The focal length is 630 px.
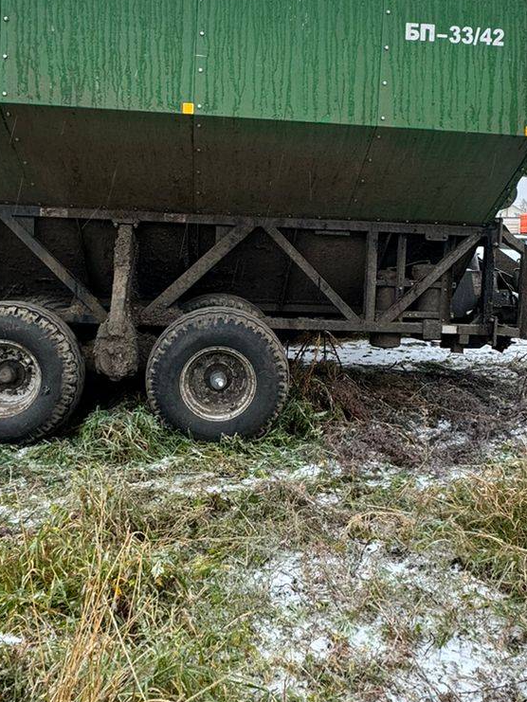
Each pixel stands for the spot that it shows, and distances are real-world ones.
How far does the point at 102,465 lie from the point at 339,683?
215 cm

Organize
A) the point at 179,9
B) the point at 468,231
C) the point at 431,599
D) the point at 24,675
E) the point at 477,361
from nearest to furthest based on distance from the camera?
the point at 24,675
the point at 431,599
the point at 179,9
the point at 468,231
the point at 477,361

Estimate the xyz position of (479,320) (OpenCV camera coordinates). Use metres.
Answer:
(1.85, -0.31, 5.37)

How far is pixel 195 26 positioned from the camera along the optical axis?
4.07 m

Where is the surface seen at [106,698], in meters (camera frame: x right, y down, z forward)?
(-0.48, 1.04, 2.09)

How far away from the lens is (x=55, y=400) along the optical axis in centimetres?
456

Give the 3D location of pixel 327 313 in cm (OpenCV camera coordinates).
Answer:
(56, -38, 551)

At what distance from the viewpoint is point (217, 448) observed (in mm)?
4606

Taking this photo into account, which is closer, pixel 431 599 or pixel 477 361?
pixel 431 599

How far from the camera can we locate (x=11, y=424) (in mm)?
4576

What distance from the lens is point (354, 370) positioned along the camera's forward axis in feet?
22.4

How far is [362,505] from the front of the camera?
378 cm

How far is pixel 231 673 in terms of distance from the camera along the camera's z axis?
7.82 feet

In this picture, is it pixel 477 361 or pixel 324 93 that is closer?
pixel 324 93

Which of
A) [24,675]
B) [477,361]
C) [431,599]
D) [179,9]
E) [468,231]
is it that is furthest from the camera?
[477,361]

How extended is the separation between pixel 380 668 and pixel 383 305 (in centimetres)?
319

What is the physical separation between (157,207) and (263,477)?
7.07ft

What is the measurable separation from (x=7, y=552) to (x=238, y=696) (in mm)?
1322

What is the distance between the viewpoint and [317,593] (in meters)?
2.97

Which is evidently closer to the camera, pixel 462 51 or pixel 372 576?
pixel 372 576

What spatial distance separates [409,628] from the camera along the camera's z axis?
2.75m

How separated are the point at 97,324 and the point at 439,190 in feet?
9.49

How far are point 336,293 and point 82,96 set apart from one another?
2.50 m
